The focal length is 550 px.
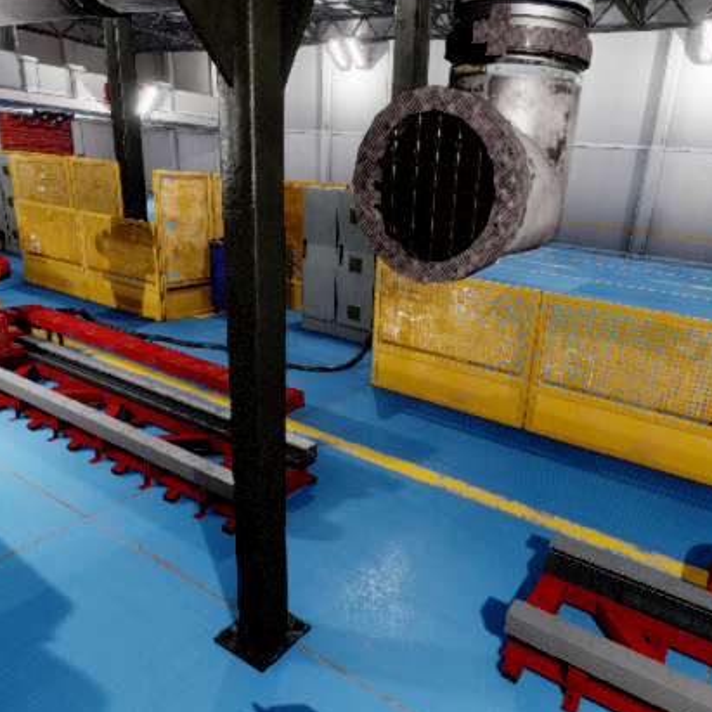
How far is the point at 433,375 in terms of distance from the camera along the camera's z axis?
20.7ft

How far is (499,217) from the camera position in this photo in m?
1.60

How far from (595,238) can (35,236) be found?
19.1 metres

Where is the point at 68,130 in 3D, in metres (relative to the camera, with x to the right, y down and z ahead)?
(-16.40, -13.09, 35.02)

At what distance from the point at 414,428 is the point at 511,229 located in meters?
4.25

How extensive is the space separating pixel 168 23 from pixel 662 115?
2469 centimetres

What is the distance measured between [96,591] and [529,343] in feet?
13.6

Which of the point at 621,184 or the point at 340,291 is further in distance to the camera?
the point at 621,184

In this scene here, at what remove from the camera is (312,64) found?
28.2 meters

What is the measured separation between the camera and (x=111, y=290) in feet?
32.3

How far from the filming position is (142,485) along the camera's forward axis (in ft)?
15.2

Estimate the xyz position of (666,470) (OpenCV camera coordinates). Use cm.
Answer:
(296, 109, 492)

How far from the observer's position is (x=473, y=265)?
169 cm

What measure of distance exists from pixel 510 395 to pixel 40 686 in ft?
14.6

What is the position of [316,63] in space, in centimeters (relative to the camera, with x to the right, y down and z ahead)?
(-177, -1443, 2801)

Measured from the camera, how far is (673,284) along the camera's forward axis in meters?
15.0

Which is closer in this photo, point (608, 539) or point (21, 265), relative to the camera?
point (608, 539)

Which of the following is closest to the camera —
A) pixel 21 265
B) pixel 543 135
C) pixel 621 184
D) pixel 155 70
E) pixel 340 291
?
pixel 543 135

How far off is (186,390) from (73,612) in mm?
3337

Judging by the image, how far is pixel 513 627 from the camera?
280cm

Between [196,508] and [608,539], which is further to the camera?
[196,508]

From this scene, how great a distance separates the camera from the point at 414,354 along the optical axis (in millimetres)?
6396

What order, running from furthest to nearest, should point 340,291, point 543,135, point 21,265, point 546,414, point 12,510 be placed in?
1. point 21,265
2. point 340,291
3. point 546,414
4. point 12,510
5. point 543,135
